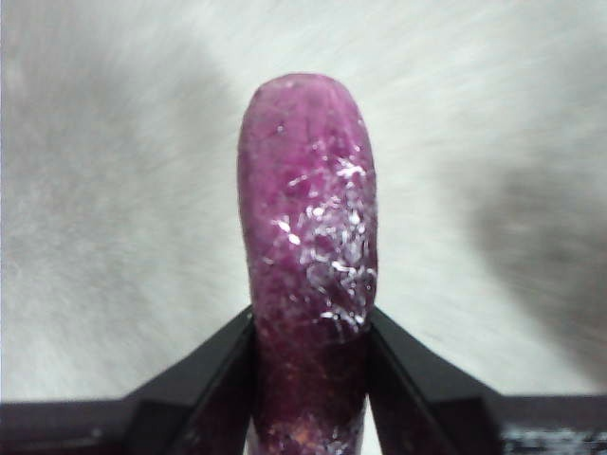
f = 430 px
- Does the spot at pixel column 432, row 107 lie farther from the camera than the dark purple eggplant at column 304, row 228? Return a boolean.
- true
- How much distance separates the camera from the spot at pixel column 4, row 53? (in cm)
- roughly 24.9 centimetres
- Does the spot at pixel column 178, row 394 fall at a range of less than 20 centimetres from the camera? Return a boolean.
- true
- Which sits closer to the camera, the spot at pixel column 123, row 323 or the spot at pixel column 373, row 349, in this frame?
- the spot at pixel column 373, row 349
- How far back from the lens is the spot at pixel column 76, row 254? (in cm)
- roughly 24.3 centimetres
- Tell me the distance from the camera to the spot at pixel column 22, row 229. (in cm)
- roughly 23.9 centimetres
